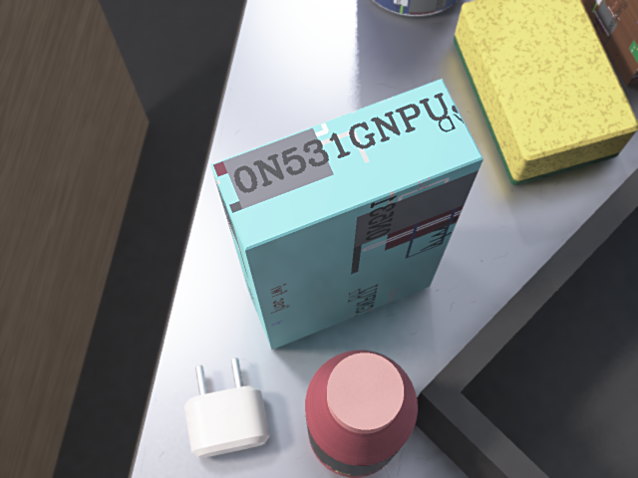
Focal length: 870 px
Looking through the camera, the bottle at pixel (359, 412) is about 13.2 inches away.
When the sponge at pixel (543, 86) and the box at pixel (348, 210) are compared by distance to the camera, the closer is the box.
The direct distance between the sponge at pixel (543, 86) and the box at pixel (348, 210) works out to 8.5 inches.
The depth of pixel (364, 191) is 12.5 inches.
